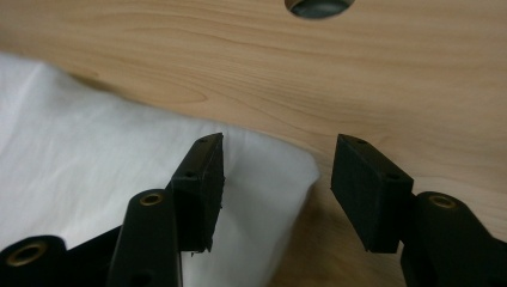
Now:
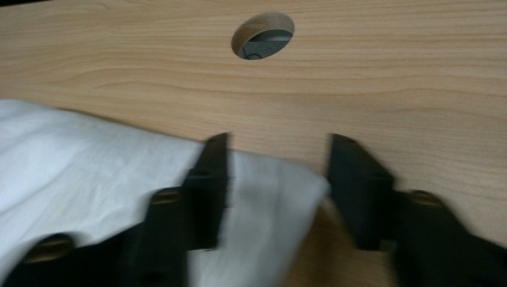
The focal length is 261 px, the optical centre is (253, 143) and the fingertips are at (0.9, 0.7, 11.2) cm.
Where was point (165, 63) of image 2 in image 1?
[208, 14]
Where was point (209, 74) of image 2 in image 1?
[260, 30]
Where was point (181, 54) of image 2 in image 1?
[226, 6]
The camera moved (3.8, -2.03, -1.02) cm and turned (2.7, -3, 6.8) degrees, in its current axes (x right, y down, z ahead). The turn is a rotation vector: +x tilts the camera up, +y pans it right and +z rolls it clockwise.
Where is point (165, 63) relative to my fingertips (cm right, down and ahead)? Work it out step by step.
Same point in image 1: (208, 14)
Lens distortion: small
Corrected for the turn = (208, 14) rotated by (-2.7, 3, -6.8) degrees = (209, 35)
Parallax in x = 209 - 165 = 44 px
Pixels from centre = 209 - 253 = -44 px
Depth = (focal length * move right - pixels from centre * move ahead) / parallax = (261 * 3.8 - (-44) * (-1.02)) / 44 = (991.8 - 44.88) / 44 = 946.92 / 44 = 21.5 cm
Right of the camera = (x - centre x) * depth / focal length = (165 - 253) * 21.5 / 261 = -7.2 cm
Down from the camera = (y - centre y) * depth / focal length = (63 - 143) * 21.5 / 261 = -6.6 cm
Offset = (right, down, depth) - fingertips = (-7.2, -6.6, 21.5) - (0.9, 0.7, 11.2) = (-8.1, -7.3, 10.3) cm
Is that point where the fingertips would close? no
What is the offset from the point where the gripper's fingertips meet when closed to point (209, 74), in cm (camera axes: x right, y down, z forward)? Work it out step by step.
Same point in image 1: (260, 30)
Lens distortion: small
Corrected for the turn = (260, 30) rotated by (-2.7, 3, -6.8) degrees = (261, 43)
Parallax in x = 261 - 209 = 52 px
Pixels from centre = 261 - 253 = 8 px
Depth = (focal length * move right - pixels from centre * move ahead) / parallax = (261 * 3.8 - 8 * (-1.02)) / 52 = (991.8 - (-8.16)) / 52 = 999.96 / 52 = 19.2 cm
Right of the camera = (x - centre x) * depth / focal length = (209 - 253) * 19.2 / 261 = -3.2 cm
Down from the camera = (y - centre y) * depth / focal length = (74 - 143) * 19.2 / 261 = -5.1 cm
Offset = (right, down, depth) - fingertips = (-3.2, -5.1, 19.2) - (0.9, 0.7, 11.2) = (-4.1, -5.8, 8.0) cm
Is that point where the fingertips would close? no
